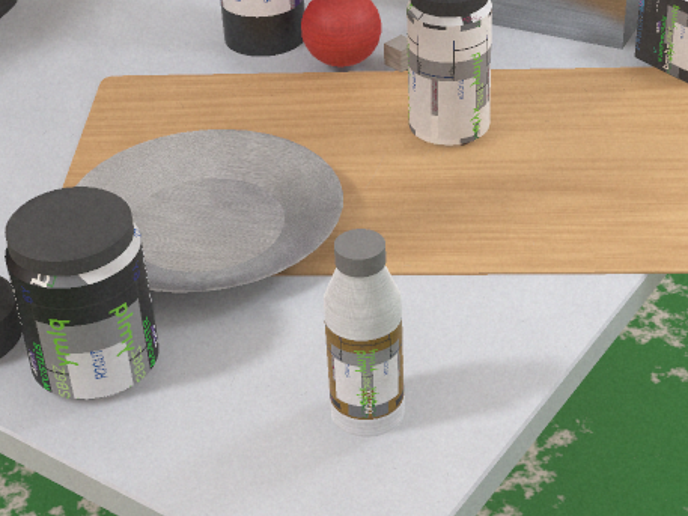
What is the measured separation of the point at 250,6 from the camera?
1.248 metres

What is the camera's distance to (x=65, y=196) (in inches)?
35.58

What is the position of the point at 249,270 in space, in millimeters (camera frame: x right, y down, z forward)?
(-67, 9, 1004)

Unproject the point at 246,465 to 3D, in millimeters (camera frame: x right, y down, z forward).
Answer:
(-60, 128, 870)

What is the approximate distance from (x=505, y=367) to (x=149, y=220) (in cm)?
30.6

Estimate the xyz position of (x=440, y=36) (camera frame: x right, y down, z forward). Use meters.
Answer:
(0.073, -0.168, 1.075)

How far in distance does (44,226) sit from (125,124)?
1.073ft

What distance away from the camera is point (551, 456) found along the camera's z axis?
1.818 m

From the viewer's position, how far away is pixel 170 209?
1.081 meters

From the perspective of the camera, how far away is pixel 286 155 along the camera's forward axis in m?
1.111

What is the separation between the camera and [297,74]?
1.245m

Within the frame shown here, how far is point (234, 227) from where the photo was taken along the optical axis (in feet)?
3.474

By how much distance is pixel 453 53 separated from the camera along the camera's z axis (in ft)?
3.551

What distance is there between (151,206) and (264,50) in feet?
0.824

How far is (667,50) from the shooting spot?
3.953 feet
